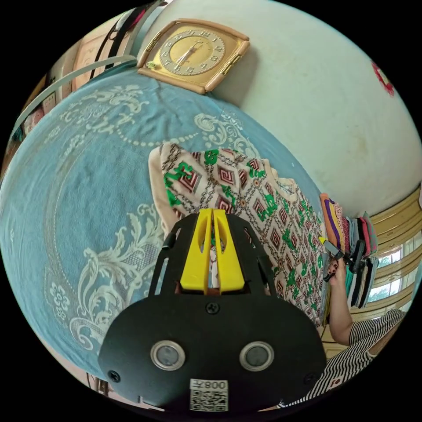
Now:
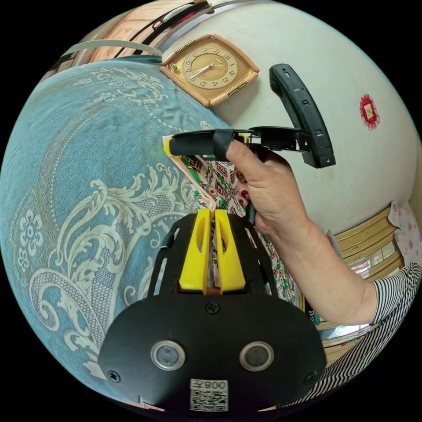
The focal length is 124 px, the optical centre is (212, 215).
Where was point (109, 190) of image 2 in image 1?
[99, 256]
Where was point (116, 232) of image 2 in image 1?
[114, 290]
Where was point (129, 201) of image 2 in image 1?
[117, 260]
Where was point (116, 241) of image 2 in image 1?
[116, 297]
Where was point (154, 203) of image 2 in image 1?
[141, 255]
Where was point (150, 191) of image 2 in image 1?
[135, 243]
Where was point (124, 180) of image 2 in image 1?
[108, 241]
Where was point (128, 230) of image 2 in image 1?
[123, 286]
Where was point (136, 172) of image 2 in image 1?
[117, 227]
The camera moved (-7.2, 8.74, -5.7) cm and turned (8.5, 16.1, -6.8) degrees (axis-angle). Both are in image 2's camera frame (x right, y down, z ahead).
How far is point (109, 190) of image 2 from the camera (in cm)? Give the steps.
In image 1: (99, 256)
Lens distortion: too large to triangulate
Depth ≈ 12.9 cm
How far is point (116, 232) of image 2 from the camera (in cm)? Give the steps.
In image 1: (114, 290)
Lens distortion: too large to triangulate
Depth ≈ 12.3 cm
